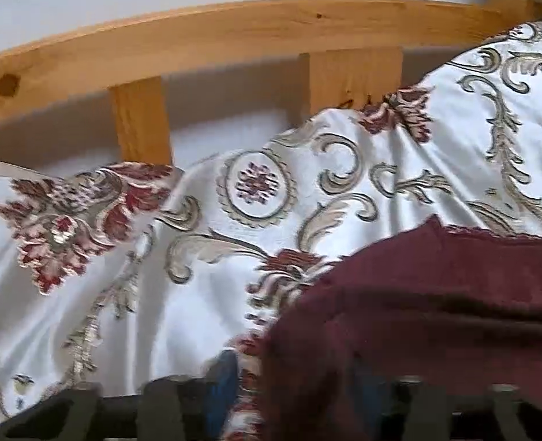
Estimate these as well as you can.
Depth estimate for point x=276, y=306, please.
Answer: 251 millimetres.
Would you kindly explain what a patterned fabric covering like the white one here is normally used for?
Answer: A fabric covering like this is normally used to cover and decorate furniture such as a bed or sofa.
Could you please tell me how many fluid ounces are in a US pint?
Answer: There are 16 US fluid ounces in one US pint.
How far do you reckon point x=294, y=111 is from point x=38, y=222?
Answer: 273 millimetres.
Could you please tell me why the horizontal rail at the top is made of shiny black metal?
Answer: The horizontal rail at the top is actually made of light brown wood, not shiny black metal.
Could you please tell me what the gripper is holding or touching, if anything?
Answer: Possibly the dark red cloth, but it's unclear
